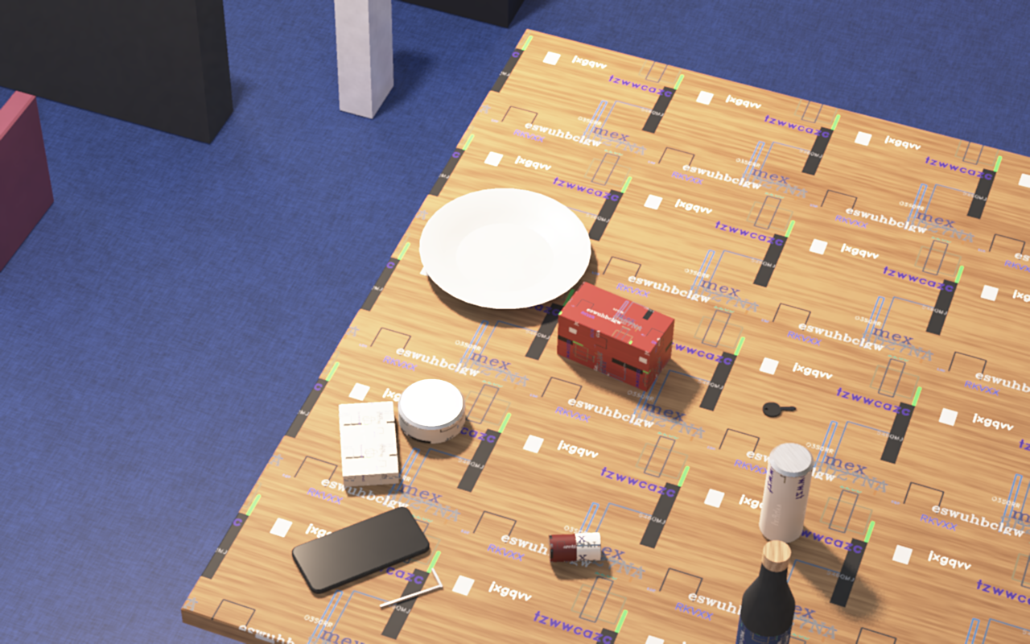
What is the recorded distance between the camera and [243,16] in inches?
194.01

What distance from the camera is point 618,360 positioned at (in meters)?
2.956

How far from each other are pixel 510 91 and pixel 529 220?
0.283 m

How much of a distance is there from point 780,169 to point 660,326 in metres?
0.434

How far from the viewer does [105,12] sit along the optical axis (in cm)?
448.7

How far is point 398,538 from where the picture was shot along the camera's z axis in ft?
9.141

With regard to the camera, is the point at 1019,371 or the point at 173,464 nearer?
the point at 1019,371

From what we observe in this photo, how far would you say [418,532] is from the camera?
2.793m

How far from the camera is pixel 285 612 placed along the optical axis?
2.718 m

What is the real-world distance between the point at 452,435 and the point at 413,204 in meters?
1.681

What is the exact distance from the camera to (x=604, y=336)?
115.74 inches

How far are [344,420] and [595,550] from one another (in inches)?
14.68

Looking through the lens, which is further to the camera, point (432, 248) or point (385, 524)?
point (432, 248)

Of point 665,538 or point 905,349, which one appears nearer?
point 665,538

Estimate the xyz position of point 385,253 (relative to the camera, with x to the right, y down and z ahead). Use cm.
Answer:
(-24.9, -13.3, 443.9)

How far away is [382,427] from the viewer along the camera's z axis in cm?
289.1

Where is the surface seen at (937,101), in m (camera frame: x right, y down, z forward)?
(0.876, -0.459, 4.777)
